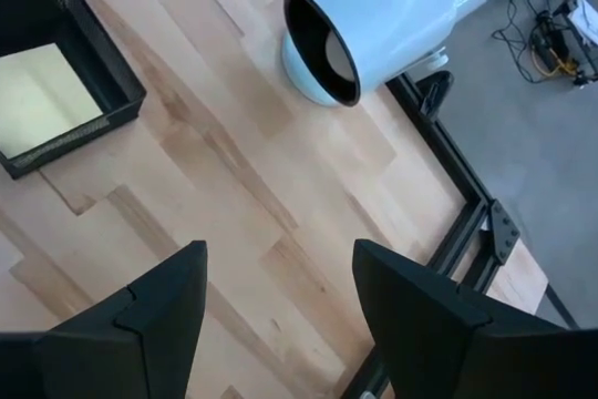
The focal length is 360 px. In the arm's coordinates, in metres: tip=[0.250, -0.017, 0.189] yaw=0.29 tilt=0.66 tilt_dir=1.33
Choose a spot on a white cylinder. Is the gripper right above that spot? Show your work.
White cylinder: at (367, 44)
Spot straight below the gripper: (173, 266)
Offset right in the image ~ 0.112 m
Offset up in the image ~ 0.159 m
Image right, in the arm's axes = (cos(yaw), sin(yaw)) = (cos(0.29), sin(0.29)) = (0.958, 0.286)
Image up, in the arm's axes = (-sin(yaw), cos(yaw)) = (-0.286, 0.958)
Move = offset right * image right + offset up * image up = 0.112 * (0.958, 0.286) + 0.159 * (-0.286, 0.958) = (0.062, 0.184) m
New position = tip + move = (0.250, -0.017) + (0.062, 0.184) = (0.312, 0.167) m
Distance to move = sqrt(0.062**2 + 0.184**2) = 0.194 m
Lined up (within 0.02 m)? 0.194 >= 0.02, so no
